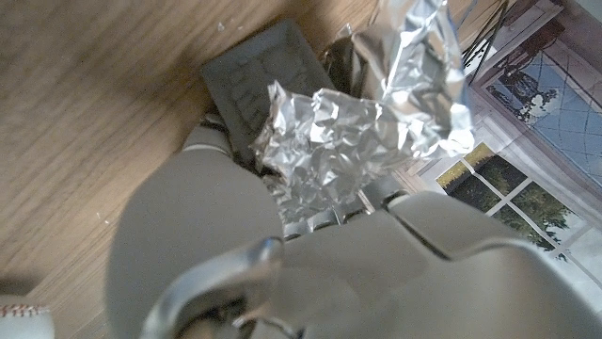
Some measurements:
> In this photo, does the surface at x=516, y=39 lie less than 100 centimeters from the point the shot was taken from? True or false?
True
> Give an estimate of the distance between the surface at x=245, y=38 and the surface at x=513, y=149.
It's about 73.0 centimeters.
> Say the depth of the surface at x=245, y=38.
Estimated at 10.3 centimeters.
